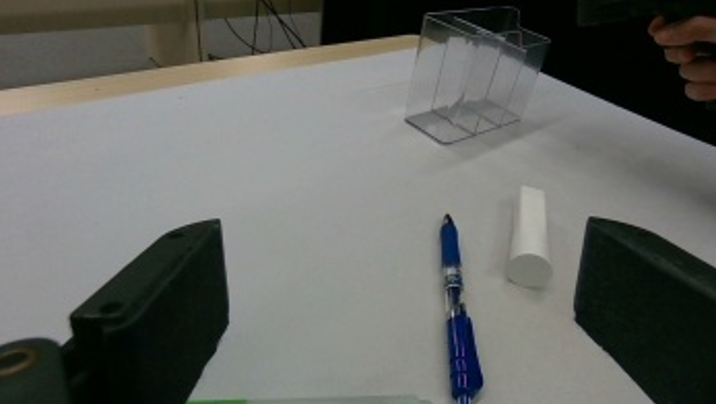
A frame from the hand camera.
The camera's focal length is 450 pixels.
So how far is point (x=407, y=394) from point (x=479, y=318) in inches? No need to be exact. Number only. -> 3
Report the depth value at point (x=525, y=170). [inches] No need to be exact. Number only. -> 16
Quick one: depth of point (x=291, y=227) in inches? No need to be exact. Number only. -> 12
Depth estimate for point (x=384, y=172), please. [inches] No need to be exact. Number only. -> 14
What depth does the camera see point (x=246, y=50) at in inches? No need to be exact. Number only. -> 88
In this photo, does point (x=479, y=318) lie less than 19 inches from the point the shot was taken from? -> yes
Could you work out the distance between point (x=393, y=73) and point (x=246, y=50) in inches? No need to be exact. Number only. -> 75
